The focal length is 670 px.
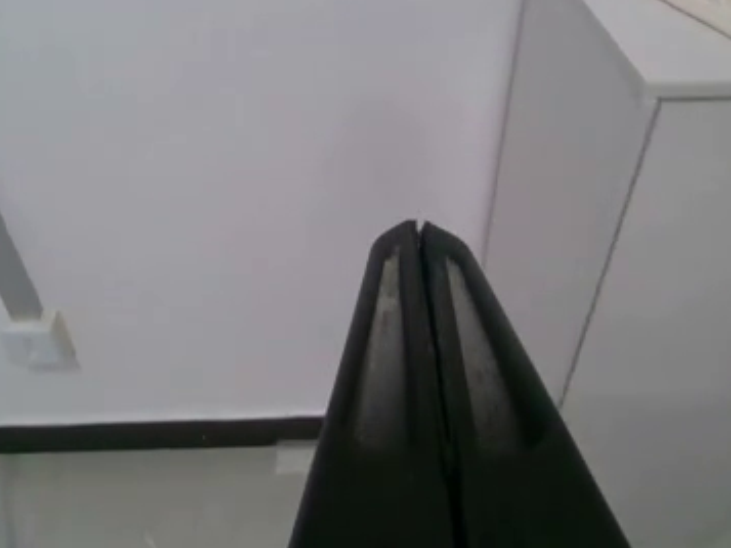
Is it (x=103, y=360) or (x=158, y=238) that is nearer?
(x=158, y=238)

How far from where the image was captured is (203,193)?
2.300 ft

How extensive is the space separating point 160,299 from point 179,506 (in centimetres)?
33.7

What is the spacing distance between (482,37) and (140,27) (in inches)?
11.86

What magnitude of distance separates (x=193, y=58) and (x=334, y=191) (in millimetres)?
195

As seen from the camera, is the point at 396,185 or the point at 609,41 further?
the point at 396,185

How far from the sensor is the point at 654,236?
1.339 ft

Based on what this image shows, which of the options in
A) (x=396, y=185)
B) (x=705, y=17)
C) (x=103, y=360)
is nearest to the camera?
(x=705, y=17)

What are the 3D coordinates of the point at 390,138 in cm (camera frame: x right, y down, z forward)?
(2.4, -13.6, 66.5)

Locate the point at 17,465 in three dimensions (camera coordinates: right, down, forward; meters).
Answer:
(-0.520, 0.286, 0.991)

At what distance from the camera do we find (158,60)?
59.8 centimetres

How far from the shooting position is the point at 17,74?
0.601 m

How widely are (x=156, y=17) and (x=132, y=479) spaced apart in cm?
68.1

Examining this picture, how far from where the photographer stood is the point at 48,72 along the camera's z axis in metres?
0.601

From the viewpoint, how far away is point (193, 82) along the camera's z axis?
0.616m

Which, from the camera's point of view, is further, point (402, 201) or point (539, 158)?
point (402, 201)

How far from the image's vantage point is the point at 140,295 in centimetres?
79.7

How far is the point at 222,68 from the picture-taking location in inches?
23.93

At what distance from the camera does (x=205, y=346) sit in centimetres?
86.9

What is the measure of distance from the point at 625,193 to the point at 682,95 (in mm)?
64

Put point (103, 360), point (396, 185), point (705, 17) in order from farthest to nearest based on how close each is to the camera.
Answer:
1. point (103, 360)
2. point (396, 185)
3. point (705, 17)

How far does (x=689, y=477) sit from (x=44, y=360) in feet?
2.463

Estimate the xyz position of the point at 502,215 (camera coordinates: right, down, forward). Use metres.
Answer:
(0.140, -0.060, 0.683)
